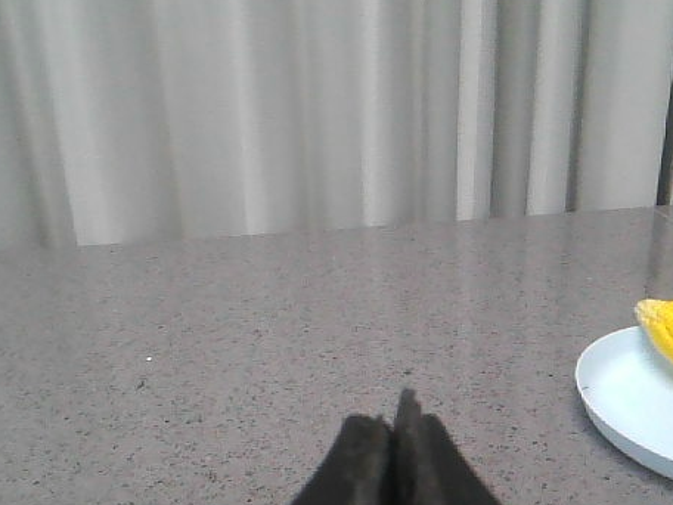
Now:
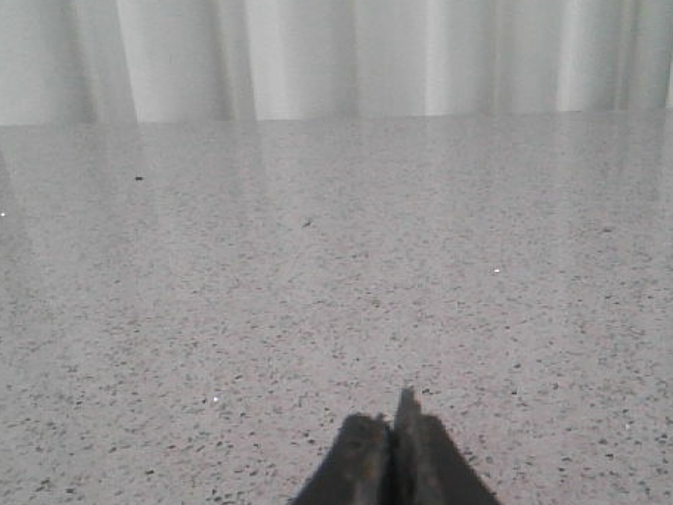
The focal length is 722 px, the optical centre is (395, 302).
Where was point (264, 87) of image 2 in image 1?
[85, 215]
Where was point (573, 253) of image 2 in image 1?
[379, 401]
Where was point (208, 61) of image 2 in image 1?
[23, 191]
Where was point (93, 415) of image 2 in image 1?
out of view
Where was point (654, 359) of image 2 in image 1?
out of view
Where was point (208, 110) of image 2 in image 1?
[26, 237]
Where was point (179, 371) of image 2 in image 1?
out of view
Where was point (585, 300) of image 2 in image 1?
hidden
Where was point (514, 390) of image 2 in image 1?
out of view
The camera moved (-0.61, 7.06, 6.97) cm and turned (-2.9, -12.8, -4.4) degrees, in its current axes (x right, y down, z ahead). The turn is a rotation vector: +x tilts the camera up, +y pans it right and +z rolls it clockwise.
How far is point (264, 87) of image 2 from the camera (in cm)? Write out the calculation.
Match in image 1: (85, 215)
Lens distortion: small
Corrected for the turn = (85, 215) rotated by (2.9, 12.8, 4.4) degrees = (269, 168)
Shift in y = 168 - 87 = 81 px
Pixels from centre = 168 - 302 = -134 px
Depth = (focal length * move down - pixels from centre * move ahead) / shift = (722 * 7.06 - (-134) * 6.97) / 81 = (5097.32 - (-933.98)) / 81 = 6031.3 / 81 = 74.5 cm
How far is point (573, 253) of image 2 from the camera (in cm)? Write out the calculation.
Match in image 1: (379, 401)
Lens distortion: small
Corrected for the turn = (379, 401) rotated by (2.9, 12.8, 4.4) degrees = (535, 370)
Shift in y = 370 - 253 = 117 px
Pixels from centre = 370 - 302 = 68 px
Depth = (focal length * move down - pixels from centre * move ahead) / shift = (722 * 7.06 - 68 * 6.97) / 117 = (5097.32 - 473.96) / 117 = 4623.36 / 117 = 39.5 cm
